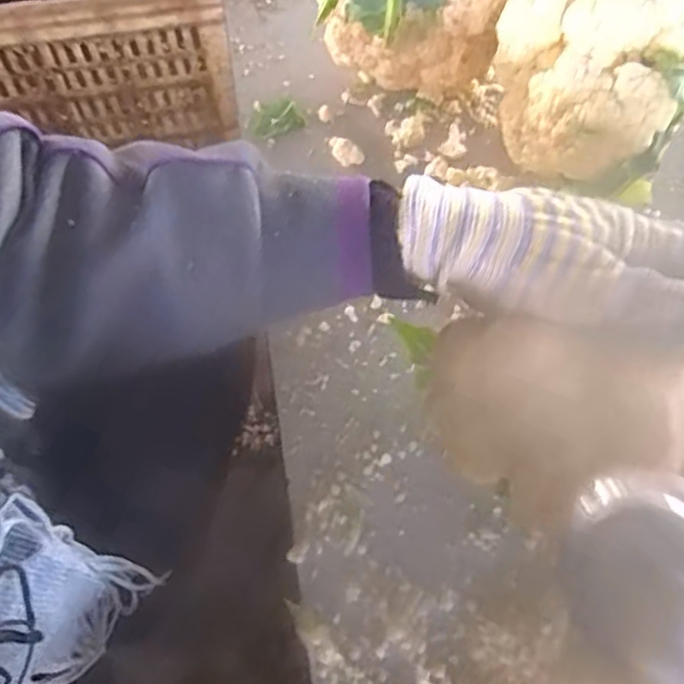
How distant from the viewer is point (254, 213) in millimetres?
286

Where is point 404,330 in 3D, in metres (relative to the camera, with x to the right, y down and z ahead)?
(0.035, -0.009, 0.374)

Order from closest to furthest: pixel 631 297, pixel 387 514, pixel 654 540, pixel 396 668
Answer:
pixel 654 540 < pixel 631 297 < pixel 396 668 < pixel 387 514

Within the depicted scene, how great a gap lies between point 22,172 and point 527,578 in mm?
303

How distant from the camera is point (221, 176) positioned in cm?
28.4

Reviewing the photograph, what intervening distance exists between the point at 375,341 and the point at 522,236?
16.0 centimetres

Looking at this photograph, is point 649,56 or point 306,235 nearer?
point 306,235

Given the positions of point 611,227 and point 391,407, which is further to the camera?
point 391,407

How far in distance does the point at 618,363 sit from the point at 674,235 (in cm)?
7.0

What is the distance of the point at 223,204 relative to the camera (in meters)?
0.284

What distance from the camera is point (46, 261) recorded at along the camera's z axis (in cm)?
28.2

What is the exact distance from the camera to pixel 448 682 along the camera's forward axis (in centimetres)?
33.7

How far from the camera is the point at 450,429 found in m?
0.314

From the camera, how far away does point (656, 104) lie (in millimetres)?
348

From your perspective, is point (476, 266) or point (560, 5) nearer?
point (476, 266)

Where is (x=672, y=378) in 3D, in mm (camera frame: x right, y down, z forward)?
(127, 13, 260)

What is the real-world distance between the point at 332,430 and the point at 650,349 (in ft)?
0.617

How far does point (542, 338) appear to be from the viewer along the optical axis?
27.5 centimetres

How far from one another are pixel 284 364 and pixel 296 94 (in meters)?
0.240

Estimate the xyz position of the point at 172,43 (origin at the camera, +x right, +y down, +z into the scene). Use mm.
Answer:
(-181, -320, 687)

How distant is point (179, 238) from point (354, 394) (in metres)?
0.161

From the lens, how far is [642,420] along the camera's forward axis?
0.258 metres

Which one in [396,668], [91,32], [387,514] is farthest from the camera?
[91,32]
